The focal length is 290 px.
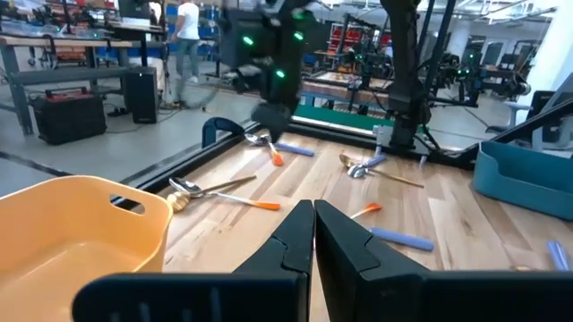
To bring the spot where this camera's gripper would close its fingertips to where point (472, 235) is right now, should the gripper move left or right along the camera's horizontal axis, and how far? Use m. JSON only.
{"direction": "right", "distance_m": 0.263}

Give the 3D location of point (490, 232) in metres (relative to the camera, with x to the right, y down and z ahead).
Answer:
(0.311, 0.106, 0.442)

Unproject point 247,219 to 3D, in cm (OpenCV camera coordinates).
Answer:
(-5.7, 7.9, 40.7)

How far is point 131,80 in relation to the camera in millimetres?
3371

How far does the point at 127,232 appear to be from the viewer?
1.040 feet

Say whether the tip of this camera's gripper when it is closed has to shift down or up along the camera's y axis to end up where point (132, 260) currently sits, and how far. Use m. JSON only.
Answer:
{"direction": "down", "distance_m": 0.085}

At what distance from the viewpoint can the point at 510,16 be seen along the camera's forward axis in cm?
394.7

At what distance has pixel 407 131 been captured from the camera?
2.307ft

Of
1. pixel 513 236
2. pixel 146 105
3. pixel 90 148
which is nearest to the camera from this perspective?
pixel 513 236

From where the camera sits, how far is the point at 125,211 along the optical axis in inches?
12.26

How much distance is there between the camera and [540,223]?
0.482m

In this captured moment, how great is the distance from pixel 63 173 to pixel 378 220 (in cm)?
257.2

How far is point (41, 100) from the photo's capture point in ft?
8.368

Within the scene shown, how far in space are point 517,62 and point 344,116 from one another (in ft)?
12.931

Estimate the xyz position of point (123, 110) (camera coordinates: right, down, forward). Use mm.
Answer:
(-2079, -668, 3623)

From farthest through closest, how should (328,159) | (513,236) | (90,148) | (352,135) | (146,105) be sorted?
(146,105) → (90,148) → (352,135) → (328,159) → (513,236)

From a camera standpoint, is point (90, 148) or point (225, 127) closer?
point (225, 127)

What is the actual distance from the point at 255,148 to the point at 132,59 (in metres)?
4.167

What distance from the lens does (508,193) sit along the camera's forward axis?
0.528 meters

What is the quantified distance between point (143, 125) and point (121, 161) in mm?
1015

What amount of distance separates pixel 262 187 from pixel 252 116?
126 mm

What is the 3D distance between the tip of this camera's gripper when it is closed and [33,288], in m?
0.300

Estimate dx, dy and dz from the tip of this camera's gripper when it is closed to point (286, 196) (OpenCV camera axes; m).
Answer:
(-0.013, 0.035, 0.369)

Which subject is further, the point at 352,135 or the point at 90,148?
the point at 90,148

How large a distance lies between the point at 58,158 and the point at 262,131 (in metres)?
2.475

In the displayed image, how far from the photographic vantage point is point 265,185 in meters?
0.503

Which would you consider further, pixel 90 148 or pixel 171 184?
pixel 90 148
